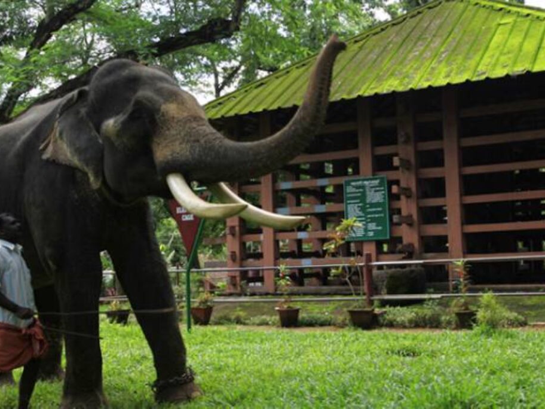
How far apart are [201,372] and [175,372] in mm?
1211

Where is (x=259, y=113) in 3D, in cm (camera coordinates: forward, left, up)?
(1371, 25, 168)

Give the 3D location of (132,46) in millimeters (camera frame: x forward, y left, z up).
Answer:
(13258, 2496, 2805)

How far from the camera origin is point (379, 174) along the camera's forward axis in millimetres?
12534

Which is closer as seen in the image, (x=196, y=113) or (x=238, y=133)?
(x=196, y=113)

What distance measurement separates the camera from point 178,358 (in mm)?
5571

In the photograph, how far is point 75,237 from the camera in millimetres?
5185

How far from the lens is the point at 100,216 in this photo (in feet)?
17.2

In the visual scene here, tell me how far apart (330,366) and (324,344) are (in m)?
1.90

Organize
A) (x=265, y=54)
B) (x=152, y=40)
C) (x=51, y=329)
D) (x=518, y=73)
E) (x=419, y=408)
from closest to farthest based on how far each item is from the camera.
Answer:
1. (x=419, y=408)
2. (x=51, y=329)
3. (x=518, y=73)
4. (x=152, y=40)
5. (x=265, y=54)

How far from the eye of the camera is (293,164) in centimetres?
1401

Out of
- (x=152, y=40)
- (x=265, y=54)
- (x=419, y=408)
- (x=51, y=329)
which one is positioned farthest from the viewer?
(x=265, y=54)

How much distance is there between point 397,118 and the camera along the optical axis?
12.4 m

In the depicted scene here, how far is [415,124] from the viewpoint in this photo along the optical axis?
1229 centimetres

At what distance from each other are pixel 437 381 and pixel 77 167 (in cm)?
288

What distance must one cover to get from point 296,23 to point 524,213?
21.0 feet

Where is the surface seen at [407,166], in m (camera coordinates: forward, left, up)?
(12.11, -2.20, 0.62)

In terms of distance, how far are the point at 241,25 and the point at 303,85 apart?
2.80 metres

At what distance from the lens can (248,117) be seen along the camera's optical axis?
14.3m

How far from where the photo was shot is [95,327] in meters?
5.25

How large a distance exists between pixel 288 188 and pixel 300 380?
314 inches

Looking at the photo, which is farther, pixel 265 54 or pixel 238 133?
pixel 265 54
